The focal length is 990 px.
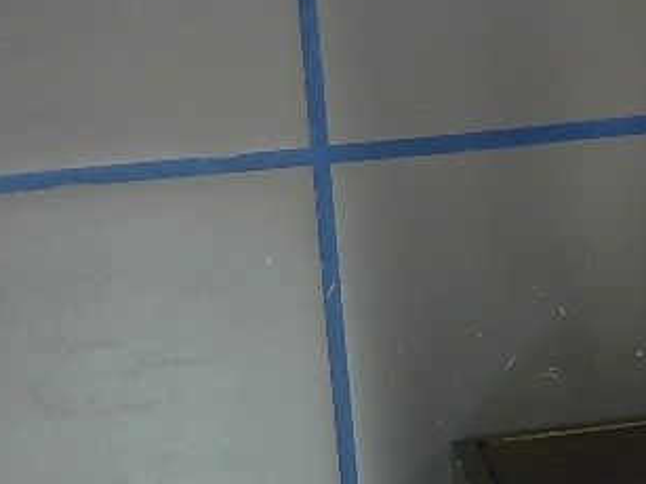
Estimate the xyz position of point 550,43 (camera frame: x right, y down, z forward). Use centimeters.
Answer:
(12.2, -10.6, 53.3)

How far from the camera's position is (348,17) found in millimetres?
536

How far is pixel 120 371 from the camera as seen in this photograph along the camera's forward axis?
544mm

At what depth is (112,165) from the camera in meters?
0.541

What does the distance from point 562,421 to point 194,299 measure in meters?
0.215

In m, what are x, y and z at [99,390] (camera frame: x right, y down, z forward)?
(-0.123, 0.082, 0.544)

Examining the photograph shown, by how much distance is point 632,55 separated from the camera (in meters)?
0.532

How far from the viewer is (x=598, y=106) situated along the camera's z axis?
53.3 cm

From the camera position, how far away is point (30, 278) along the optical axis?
1.784ft

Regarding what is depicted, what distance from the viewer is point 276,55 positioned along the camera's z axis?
1.763 ft

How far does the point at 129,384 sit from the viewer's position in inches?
21.41

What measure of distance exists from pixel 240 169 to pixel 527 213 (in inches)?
6.18

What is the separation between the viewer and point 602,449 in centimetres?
48.6

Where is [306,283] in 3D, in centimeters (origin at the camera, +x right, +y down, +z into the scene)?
(-0.9, 2.3, 54.0)

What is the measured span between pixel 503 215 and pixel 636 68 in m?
0.105

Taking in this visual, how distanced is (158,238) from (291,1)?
5.71 inches

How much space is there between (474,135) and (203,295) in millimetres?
171

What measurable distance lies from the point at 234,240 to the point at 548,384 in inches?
7.48
